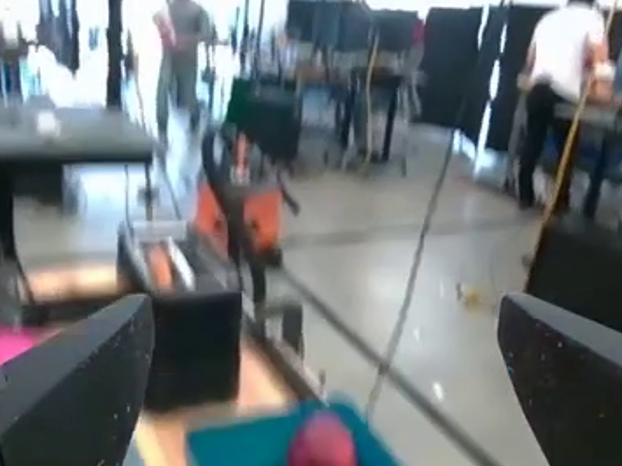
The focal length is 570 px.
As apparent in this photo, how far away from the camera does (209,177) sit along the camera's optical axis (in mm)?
2793

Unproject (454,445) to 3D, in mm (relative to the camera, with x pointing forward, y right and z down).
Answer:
(1946, 478, 713)

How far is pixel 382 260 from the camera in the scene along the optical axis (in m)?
3.353

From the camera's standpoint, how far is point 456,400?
7.173 feet

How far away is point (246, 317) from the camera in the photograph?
823 millimetres

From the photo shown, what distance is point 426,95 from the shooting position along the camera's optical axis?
4.641 m

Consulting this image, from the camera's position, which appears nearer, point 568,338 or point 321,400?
point 568,338

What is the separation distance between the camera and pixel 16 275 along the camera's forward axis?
0.822m

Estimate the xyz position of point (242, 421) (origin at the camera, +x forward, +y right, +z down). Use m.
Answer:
(0.572, -0.070, 0.189)

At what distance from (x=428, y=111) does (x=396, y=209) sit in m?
0.981

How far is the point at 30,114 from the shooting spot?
4.416 feet

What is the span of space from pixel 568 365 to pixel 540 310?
0.013 m

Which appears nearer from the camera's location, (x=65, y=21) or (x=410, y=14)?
(x=65, y=21)

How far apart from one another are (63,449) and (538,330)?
0.243 feet

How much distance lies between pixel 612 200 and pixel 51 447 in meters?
3.813

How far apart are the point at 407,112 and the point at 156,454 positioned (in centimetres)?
437.3

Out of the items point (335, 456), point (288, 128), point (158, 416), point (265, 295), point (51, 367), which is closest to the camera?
point (51, 367)

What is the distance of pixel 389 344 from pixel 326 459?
199.0 centimetres

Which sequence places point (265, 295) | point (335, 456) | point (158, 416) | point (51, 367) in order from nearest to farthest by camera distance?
point (51, 367) → point (335, 456) → point (158, 416) → point (265, 295)

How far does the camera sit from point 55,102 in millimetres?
1516

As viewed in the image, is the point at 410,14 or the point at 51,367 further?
the point at 410,14

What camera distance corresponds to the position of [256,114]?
414.7 centimetres

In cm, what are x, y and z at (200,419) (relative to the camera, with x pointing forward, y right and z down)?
(66.6, -13.1, 22.0)
